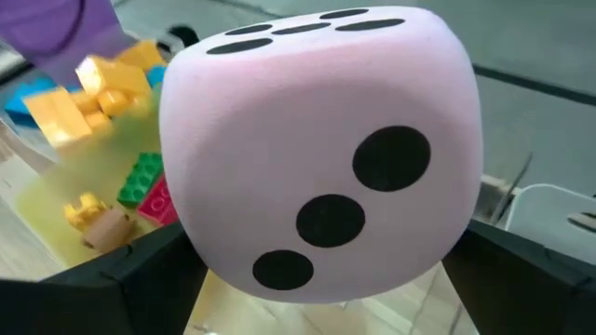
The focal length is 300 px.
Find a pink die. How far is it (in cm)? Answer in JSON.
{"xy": [319, 112], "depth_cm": 5.9}
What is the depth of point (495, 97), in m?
1.506
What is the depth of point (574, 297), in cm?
5.8
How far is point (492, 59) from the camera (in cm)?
167.8
